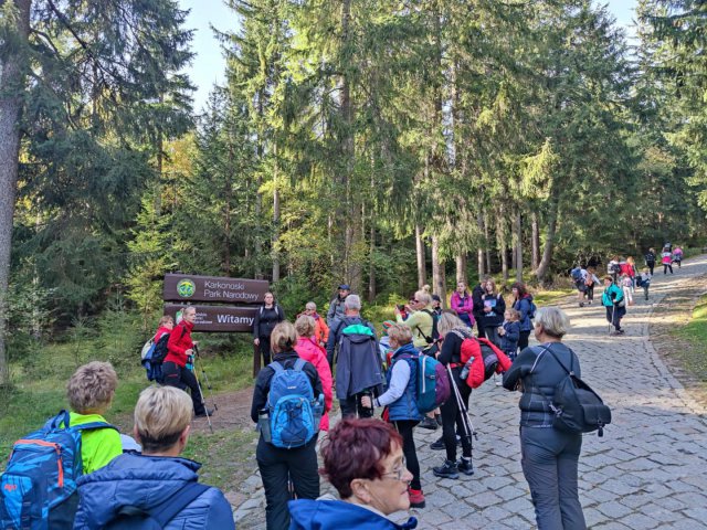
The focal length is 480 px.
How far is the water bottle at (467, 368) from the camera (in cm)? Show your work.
Endpoints: (471, 356), (462, 379)
Real size ≈ 26.2 cm
Size in the image = √((471 − 462)² + (379 − 356)²) = 25 px
Depth = focal length × real size / size in the image = 480 × 26.2 / 25 = 503.0 cm
